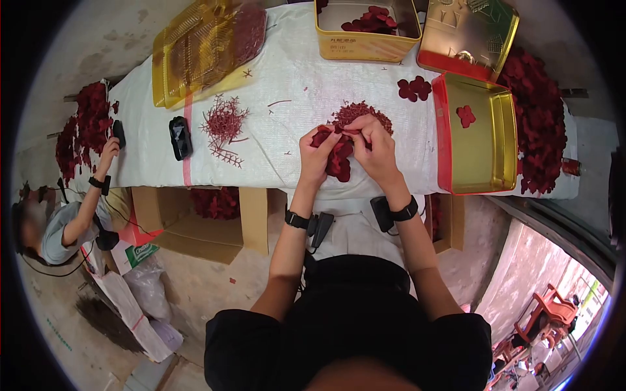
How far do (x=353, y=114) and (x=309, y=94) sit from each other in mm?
99

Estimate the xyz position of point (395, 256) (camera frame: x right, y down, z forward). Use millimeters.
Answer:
(178, 134, 426)

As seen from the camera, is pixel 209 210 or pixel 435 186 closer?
pixel 435 186

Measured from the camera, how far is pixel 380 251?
0.427 m

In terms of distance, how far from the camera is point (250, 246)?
701mm

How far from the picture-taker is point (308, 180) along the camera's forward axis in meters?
0.367

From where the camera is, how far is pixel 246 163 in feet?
1.363

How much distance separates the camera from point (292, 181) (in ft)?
1.368

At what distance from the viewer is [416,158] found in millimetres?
385

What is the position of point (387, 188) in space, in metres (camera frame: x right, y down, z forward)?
(0.123, -0.017, 0.343)

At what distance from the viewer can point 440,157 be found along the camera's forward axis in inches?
14.55

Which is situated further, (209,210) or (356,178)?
(209,210)

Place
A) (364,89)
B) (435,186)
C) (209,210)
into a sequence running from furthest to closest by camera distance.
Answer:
1. (209,210)
2. (435,186)
3. (364,89)

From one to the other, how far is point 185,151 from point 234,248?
0.452 metres

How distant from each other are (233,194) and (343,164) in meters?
0.753

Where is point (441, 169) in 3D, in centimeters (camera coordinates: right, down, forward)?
(26.4, -6.2, 37.4)

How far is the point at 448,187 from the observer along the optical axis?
35.0 centimetres

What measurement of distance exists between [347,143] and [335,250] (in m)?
0.228

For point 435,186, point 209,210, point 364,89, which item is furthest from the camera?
point 209,210

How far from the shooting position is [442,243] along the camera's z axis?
80.9 centimetres

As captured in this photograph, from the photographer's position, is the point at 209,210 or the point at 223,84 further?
the point at 209,210

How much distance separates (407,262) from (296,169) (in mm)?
305

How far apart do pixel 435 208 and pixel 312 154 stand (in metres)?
0.722
